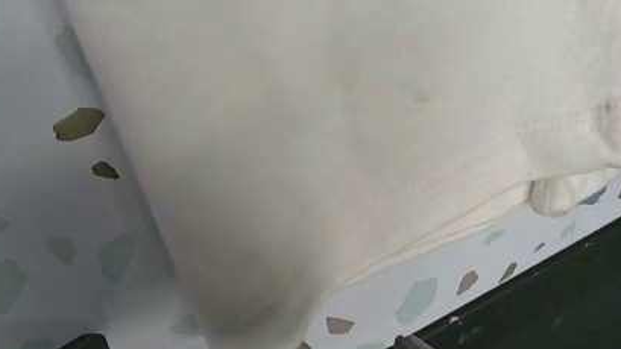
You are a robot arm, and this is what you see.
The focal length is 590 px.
Q: With respect to the gripper, is the cream cloth at column 343, row 66 located on the left or on the right? Reply in plain English.
A: Pretty sure it's right.
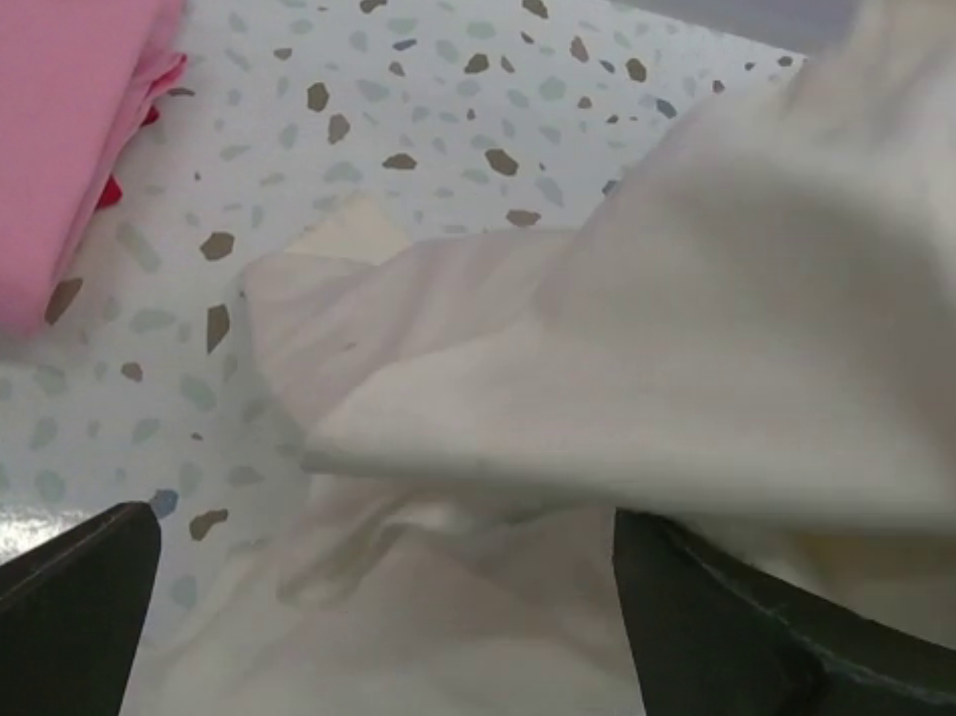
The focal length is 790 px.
Q: With respect to the gripper, is the cream cloth at column 789, row 344 located on the left or on the right? Reply in plain English.
A: Pretty sure it's right.
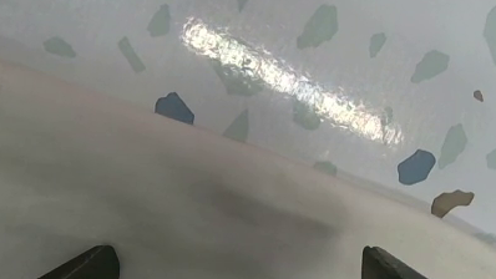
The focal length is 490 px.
Q: With respect to the gripper, is the cream cloth at column 1, row 170 located on the left or on the right? Reply in plain English.
A: Pretty sure it's left.
